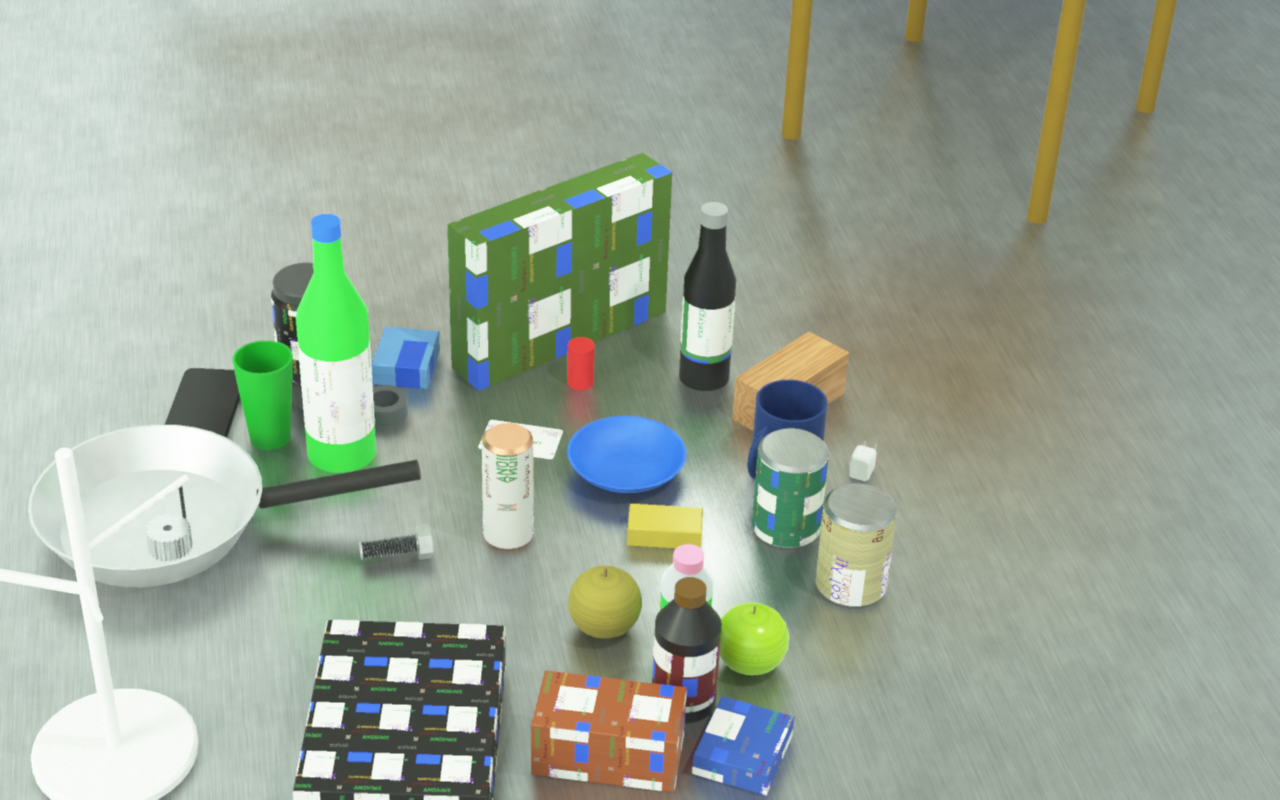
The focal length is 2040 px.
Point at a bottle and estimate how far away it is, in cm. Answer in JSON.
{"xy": [689, 647], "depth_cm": 189.9}
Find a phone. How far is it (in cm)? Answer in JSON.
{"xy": [206, 400], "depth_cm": 233.3}
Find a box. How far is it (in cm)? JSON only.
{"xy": [405, 357], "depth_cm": 237.7}
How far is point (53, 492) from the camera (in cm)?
216.4
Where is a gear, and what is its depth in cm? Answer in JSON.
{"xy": [168, 537], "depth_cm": 182.1}
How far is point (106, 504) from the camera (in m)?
2.186
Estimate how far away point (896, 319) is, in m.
2.525
